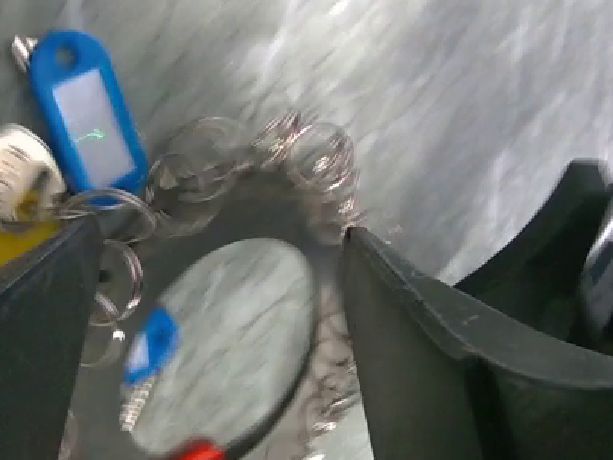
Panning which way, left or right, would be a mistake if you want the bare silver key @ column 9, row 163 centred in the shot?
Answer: Right
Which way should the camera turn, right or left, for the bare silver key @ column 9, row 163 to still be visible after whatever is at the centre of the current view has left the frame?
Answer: Left
